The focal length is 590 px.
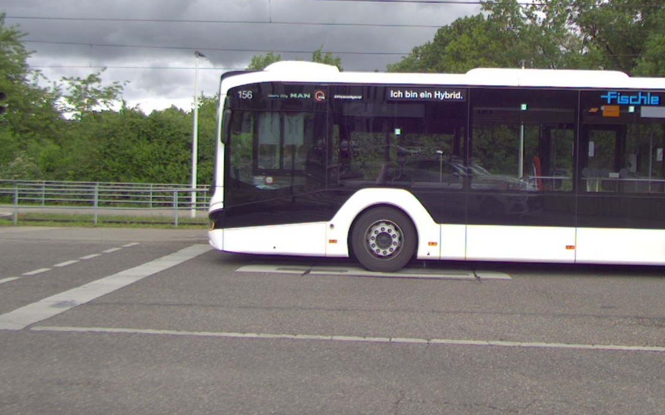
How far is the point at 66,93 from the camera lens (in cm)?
3571

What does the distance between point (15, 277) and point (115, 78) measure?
33.2 m

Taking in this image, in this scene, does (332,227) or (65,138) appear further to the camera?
(65,138)

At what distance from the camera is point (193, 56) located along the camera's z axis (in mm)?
19050

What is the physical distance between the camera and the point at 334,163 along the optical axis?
1051 cm

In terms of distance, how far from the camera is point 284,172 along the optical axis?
8.86m

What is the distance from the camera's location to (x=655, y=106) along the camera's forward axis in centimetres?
806

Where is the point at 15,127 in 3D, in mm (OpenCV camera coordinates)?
(-17498, -4374, 35045)

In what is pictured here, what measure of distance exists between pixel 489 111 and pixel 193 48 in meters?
11.8

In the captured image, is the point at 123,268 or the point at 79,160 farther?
the point at 79,160

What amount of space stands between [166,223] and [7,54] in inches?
937

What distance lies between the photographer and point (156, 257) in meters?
9.85

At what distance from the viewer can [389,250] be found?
8.87 meters

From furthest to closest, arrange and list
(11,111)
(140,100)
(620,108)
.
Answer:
(11,111)
(140,100)
(620,108)

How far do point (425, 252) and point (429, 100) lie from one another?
2.16 meters

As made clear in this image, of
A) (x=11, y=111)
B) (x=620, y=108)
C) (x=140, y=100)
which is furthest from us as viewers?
(x=11, y=111)

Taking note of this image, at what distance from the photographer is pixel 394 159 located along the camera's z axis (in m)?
10.4

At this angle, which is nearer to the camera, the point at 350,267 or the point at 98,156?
the point at 350,267

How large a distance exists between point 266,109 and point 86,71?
3260cm

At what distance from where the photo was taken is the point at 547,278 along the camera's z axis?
8.21m

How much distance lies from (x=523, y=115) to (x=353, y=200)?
12.4 feet

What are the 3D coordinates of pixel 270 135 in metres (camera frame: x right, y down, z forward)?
(-0.92, -1.06, 9.08)

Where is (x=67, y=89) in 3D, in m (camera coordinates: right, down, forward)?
(-16.32, -7.14, 38.57)
